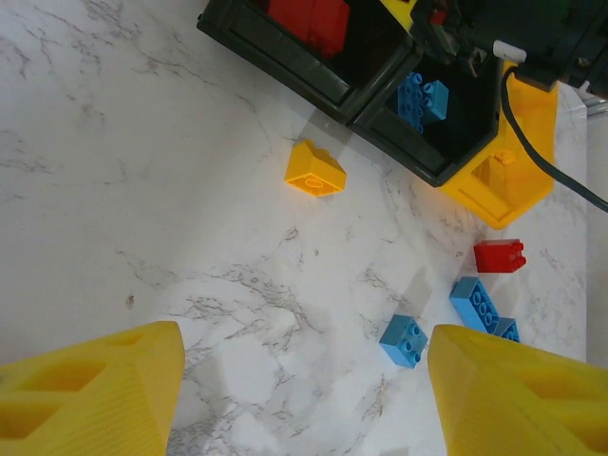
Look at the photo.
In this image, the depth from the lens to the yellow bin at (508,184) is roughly 40 cm.
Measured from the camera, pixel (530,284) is 51 cm away.
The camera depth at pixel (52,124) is 19 cm.
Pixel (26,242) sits 18 cm from the camera.
